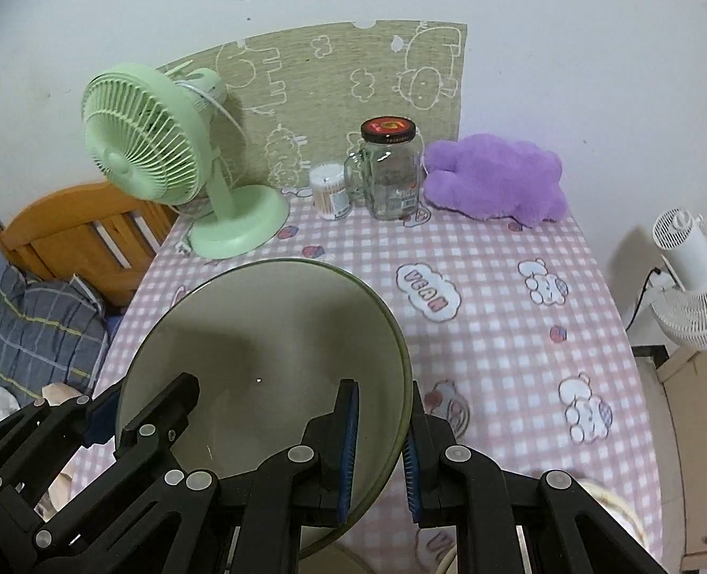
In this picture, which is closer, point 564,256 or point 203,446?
point 203,446

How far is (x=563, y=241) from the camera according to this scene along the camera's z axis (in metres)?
0.422

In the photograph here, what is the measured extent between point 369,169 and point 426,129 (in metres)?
0.137

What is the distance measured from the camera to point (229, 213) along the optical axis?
0.489 metres

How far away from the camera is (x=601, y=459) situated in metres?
0.227

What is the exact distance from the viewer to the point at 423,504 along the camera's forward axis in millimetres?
63

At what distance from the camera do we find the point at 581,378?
0.289 meters

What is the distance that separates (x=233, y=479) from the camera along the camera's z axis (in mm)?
74

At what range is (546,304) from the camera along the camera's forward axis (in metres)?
0.356

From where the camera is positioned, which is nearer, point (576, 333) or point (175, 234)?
point (576, 333)

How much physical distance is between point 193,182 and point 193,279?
16.0cm

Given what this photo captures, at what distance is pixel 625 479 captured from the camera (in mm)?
204

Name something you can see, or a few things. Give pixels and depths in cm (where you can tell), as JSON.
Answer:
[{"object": "pale plate", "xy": [619, 508], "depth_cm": 16.8}, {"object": "white floor fan", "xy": [704, 279]}]

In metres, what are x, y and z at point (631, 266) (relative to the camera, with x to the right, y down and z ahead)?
(0.692, -0.066, 0.606)

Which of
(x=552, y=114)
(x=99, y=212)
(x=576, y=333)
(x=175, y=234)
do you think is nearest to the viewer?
(x=576, y=333)

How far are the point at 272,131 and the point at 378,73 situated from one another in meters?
0.194

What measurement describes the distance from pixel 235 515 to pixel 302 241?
426 millimetres

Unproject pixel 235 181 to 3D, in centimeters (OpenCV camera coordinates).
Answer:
(-22.0, -19.8, 56.5)
